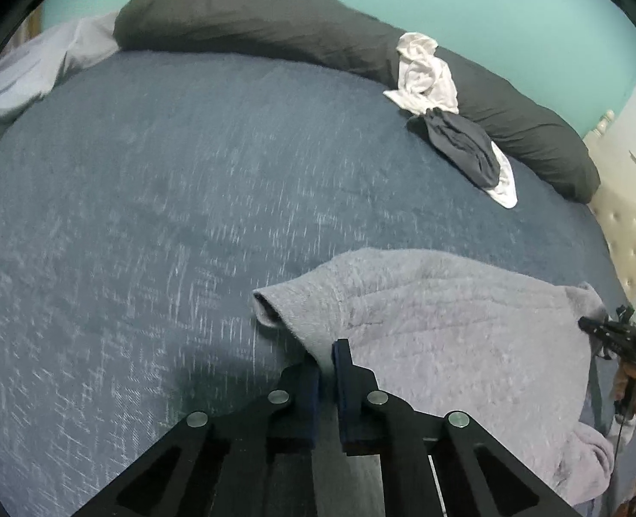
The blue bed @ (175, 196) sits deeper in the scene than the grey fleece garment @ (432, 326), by 1 in.
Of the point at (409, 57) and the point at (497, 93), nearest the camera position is the point at (409, 57).
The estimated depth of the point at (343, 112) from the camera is 15 in.
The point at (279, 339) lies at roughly 6 in from the camera.
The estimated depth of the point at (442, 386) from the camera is 6 in.
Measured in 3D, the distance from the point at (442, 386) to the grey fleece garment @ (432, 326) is 2 in.
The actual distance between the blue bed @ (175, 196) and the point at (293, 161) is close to 5 in.
